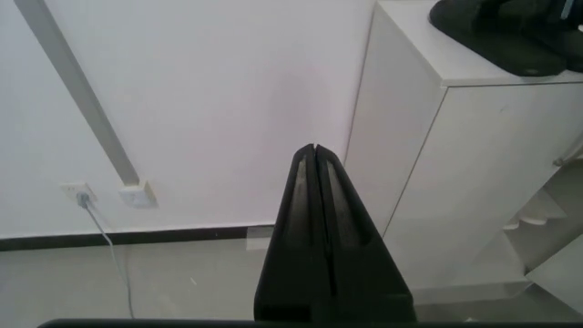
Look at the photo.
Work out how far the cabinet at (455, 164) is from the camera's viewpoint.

38.8 cm.

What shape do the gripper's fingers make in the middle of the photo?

They taper upward to a narrow tip, like a tall wedge.

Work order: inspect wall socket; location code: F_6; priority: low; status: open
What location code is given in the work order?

F_6

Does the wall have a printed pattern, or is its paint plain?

Plain, no printed pattern

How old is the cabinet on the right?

I can't tell the cabinet's age from the photo.

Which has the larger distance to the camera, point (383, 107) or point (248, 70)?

Point (248, 70).

